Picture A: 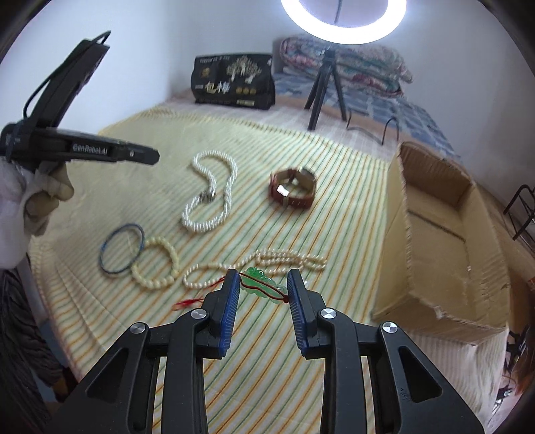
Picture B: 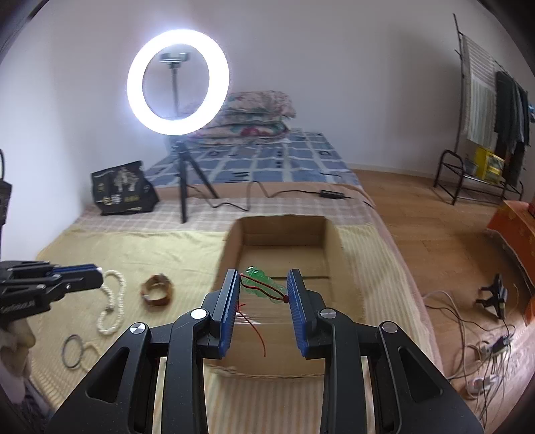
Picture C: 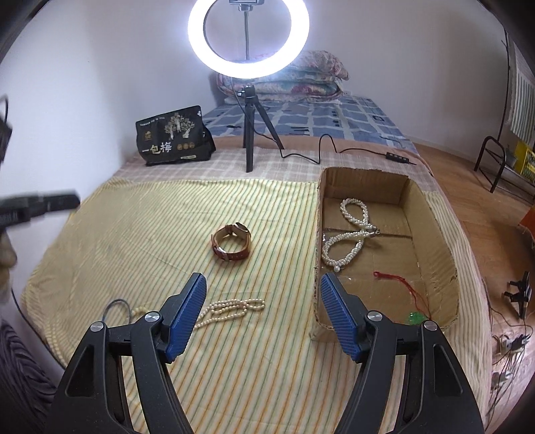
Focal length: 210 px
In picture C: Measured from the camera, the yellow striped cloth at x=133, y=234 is 34.2 centimetres away.
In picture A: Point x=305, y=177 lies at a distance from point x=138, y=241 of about 21.4 centimetres.
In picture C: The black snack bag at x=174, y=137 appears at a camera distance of 49.7 centimetres.
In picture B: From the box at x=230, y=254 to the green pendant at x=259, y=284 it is 20.1 centimetres.
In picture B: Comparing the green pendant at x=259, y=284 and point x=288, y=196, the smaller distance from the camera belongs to the green pendant at x=259, y=284.
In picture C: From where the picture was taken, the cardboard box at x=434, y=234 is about 21.0 centimetres away.
